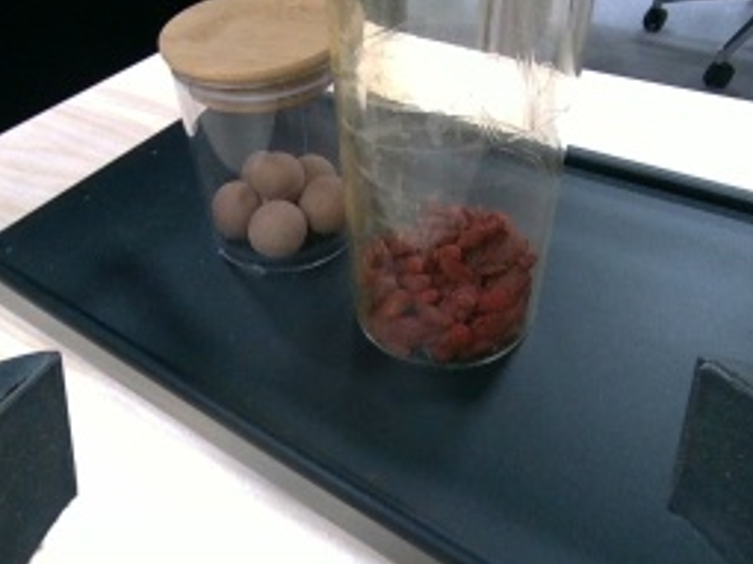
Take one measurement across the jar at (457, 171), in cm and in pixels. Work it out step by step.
Actual size ≈ 6.0 cm
Endpoints: (344, 171), (559, 171)
Apparent size = 559 - 344 = 215 px
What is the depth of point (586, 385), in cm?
20.8
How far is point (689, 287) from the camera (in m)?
0.23
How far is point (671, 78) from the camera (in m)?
1.70
